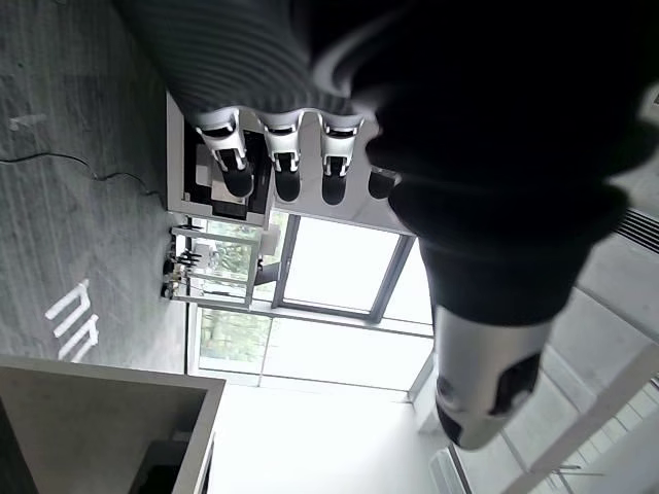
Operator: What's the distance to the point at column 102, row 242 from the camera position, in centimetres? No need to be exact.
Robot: 120 centimetres.
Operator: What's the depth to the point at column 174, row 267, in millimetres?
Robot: 2050 millimetres.
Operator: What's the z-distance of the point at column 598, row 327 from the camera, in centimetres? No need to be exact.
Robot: 179 centimetres.
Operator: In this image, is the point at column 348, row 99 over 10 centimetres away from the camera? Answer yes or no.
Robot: No.
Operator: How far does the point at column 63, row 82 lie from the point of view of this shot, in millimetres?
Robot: 879 millimetres.
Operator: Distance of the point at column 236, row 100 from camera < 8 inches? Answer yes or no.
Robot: Yes.
